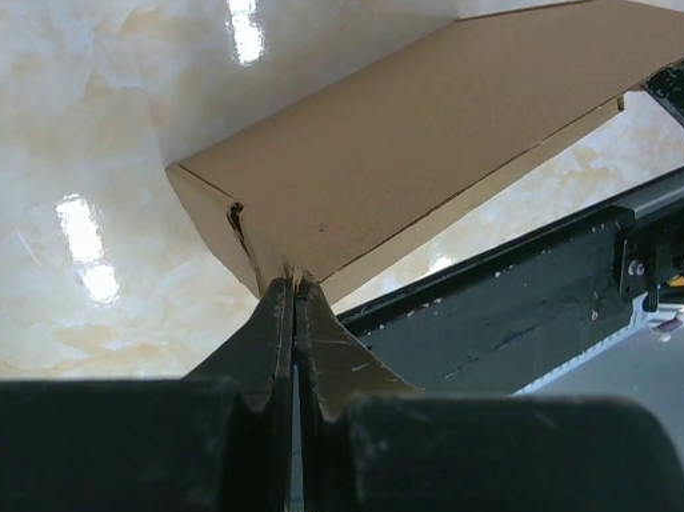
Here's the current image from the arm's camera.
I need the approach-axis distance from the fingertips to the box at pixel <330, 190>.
For the fingertips to be even with the box at pixel <330, 190>, the arm must advance 3.2 centimeters.

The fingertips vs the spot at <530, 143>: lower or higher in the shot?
The fingertips are lower in the shot.

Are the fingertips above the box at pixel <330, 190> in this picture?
No.

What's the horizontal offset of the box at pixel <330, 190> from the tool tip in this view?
Relative to the jaws, the side-to-side position of the box at pixel <330, 190> is 1.0 centimeters right.

